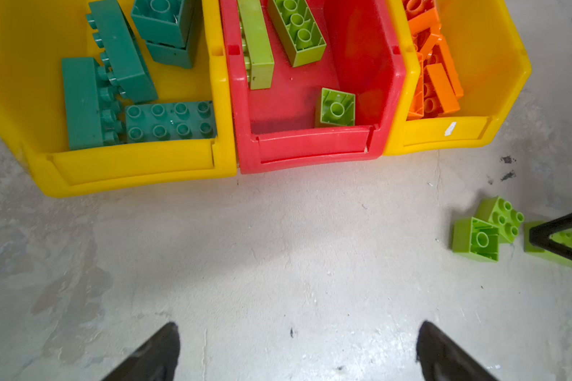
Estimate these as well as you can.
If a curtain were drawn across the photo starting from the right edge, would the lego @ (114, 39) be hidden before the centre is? no
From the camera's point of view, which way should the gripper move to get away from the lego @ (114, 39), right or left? right
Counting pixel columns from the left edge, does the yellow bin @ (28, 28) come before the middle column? yes
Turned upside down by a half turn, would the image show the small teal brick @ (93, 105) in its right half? yes
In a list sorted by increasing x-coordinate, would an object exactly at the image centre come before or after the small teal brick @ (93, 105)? after
